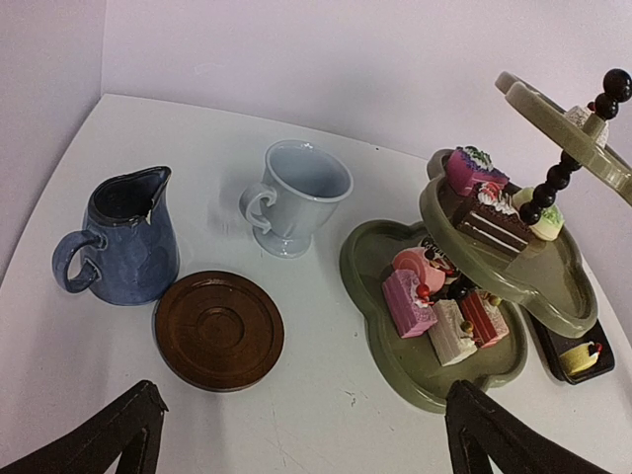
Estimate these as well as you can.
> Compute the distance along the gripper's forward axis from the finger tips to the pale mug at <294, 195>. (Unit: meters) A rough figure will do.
0.21 m in the pointing direction.
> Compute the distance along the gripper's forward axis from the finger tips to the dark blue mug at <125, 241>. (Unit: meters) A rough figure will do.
0.13 m in the pointing direction.
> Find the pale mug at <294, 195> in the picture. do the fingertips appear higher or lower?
The fingertips are lower in the picture.
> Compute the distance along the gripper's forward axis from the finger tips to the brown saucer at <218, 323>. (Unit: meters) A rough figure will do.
0.15 m in the pointing direction.
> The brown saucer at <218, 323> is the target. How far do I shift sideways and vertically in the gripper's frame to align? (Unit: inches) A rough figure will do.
Move the gripper 3 in left and 4 in down.
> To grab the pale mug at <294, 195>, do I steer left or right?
Left, judging by the image.
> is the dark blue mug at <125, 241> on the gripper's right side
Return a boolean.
False
